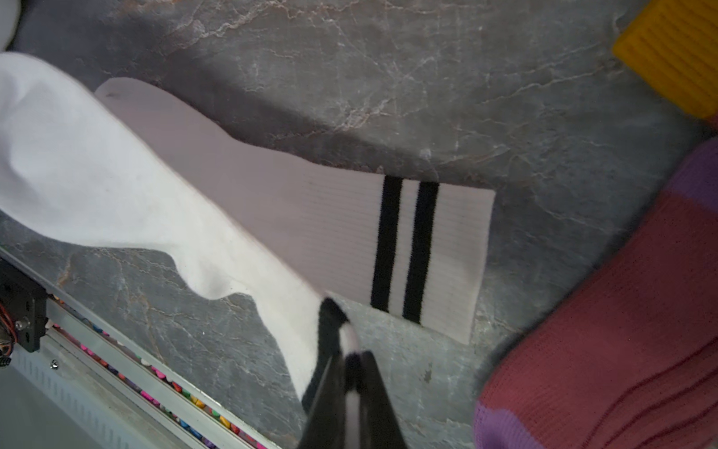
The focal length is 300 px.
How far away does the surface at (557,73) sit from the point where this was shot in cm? 12.7
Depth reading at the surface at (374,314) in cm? 17.8
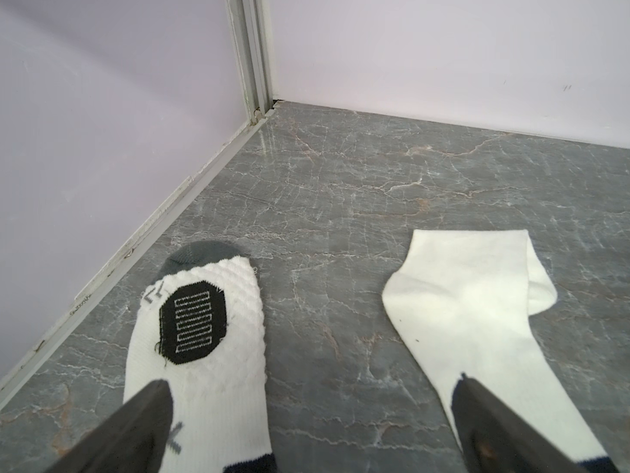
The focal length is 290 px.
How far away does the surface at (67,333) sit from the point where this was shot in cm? 20.8
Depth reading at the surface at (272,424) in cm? 16.9
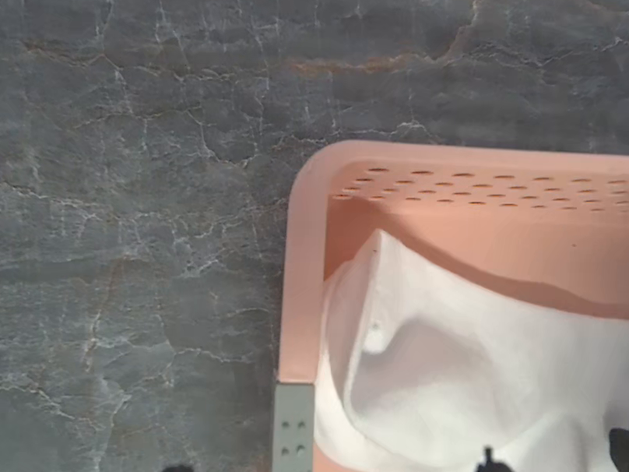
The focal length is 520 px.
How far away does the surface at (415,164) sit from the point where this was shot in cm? 16.2
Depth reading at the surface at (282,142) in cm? 23.5
